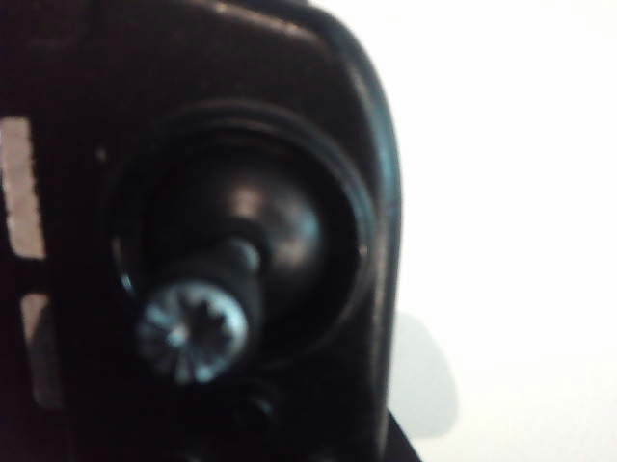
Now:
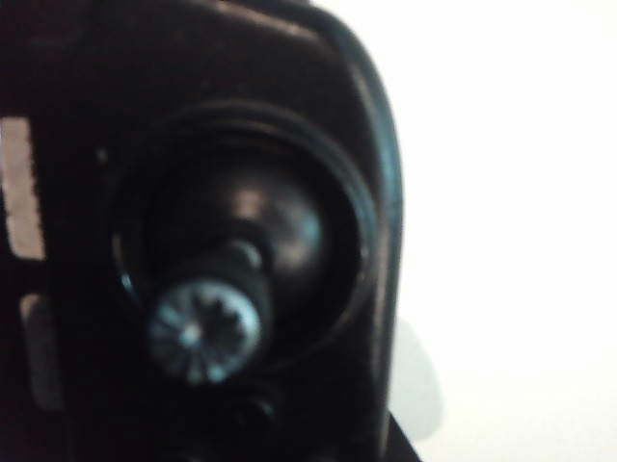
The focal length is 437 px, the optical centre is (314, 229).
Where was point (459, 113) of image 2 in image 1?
[455, 103]
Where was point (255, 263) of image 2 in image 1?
[254, 262]
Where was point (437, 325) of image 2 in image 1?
[442, 318]
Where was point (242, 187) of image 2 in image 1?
[241, 186]
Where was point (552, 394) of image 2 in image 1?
[562, 382]
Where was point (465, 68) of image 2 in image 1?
[459, 58]
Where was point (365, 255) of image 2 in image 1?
[364, 254]
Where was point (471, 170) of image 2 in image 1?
[471, 161]
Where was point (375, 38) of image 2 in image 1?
[368, 32]
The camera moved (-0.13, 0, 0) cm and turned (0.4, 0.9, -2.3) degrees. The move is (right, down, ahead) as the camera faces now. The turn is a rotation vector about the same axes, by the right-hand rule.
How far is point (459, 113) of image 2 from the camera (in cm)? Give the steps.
Same point in image 1: (455, 103)
Lens distortion: small
Without the rotation = (455, 103) rotated by (-0.4, -0.9, 2.3) degrees = (452, 112)
Disparity in x = 452 - 459 = -7 px, too small to triangulate
Depth ≈ 8.4 cm
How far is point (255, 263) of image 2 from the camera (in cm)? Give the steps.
Same point in image 1: (254, 262)
Lens distortion: small
Without the rotation = (254, 262) rotated by (-0.4, -0.9, 2.3) degrees = (246, 263)
Disparity in x = 246 - 255 = -9 px, too small to triangulate
Depth ≈ 5.4 cm
